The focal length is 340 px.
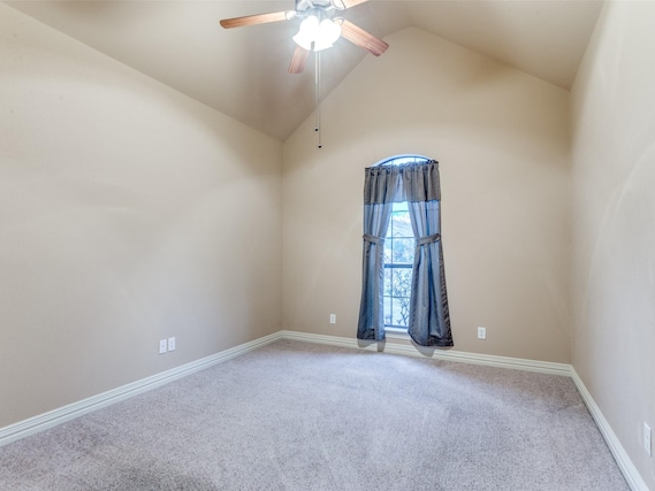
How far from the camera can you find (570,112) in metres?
3.18

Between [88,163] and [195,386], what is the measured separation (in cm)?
193

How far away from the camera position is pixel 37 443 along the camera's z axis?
2011 millimetres

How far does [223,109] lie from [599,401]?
3.95m

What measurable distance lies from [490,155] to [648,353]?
7.86 ft

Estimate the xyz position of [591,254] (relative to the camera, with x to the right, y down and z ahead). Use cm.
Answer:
(188, 7, 251)

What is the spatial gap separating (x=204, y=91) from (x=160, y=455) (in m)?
2.96

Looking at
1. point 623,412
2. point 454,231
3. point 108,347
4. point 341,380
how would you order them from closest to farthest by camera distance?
point 623,412 → point 108,347 → point 341,380 → point 454,231

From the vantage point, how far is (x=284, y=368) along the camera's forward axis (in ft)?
10.9

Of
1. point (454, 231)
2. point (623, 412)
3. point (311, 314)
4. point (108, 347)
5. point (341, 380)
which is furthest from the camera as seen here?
point (311, 314)

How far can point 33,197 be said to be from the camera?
84.0 inches

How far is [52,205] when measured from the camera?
2219 mm

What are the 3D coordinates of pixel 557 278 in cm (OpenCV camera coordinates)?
(213, 31, 325)

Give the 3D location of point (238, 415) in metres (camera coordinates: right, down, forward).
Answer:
(-0.62, 1.18, 2.36)

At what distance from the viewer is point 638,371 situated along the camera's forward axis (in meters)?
1.66

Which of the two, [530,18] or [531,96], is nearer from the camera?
[530,18]

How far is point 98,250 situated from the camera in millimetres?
2468

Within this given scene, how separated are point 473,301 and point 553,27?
2392 millimetres

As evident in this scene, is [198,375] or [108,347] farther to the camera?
[198,375]

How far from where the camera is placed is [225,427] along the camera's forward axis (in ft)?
7.24

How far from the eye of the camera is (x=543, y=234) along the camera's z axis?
329 centimetres

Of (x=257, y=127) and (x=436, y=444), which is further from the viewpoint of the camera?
(x=257, y=127)

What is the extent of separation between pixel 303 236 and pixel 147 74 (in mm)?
2373
